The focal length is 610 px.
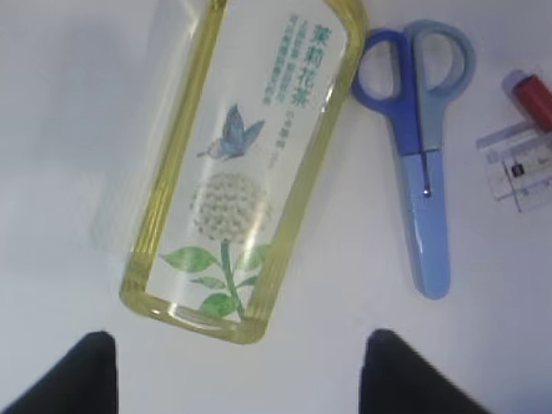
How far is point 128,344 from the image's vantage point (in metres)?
0.281

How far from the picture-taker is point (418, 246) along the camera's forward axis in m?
0.283

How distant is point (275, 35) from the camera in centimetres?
20.9

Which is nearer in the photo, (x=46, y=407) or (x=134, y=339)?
(x=46, y=407)

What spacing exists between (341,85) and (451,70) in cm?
8.2

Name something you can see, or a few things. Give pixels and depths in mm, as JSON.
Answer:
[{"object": "bottle", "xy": [246, 134], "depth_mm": 212}]

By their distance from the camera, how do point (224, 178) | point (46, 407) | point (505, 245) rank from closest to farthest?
1. point (46, 407)
2. point (224, 178)
3. point (505, 245)

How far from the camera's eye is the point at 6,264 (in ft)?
0.885

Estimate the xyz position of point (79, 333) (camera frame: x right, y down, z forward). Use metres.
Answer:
(-0.091, 0.059, 0.278)

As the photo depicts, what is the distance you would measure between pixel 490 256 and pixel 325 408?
0.105 meters

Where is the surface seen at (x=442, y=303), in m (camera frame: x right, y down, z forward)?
(0.078, 0.045, 0.296)

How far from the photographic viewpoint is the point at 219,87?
21.1 centimetres

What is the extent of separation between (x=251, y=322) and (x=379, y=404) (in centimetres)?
12.2

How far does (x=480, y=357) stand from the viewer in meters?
0.302

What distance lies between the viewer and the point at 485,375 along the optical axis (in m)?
0.304

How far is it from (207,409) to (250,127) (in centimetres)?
14.8

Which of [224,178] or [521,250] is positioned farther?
[521,250]

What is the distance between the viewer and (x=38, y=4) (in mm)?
256
